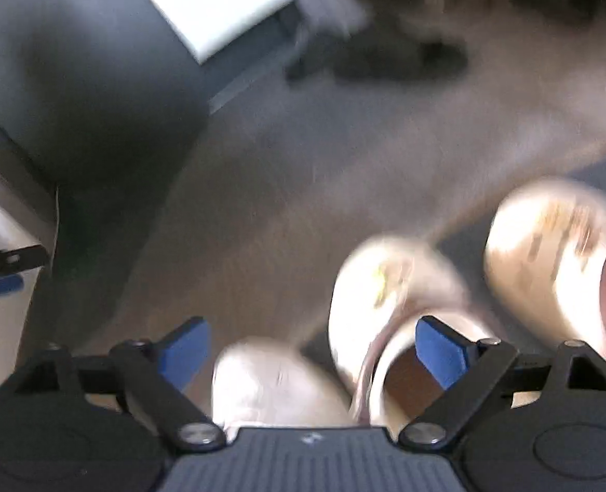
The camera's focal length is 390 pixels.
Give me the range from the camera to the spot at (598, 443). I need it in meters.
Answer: 0.045 m
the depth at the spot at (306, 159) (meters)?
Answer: 0.672 m
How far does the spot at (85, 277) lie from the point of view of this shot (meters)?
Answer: 0.854 m
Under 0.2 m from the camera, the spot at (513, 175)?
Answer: No
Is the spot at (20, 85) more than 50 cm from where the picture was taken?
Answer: Yes
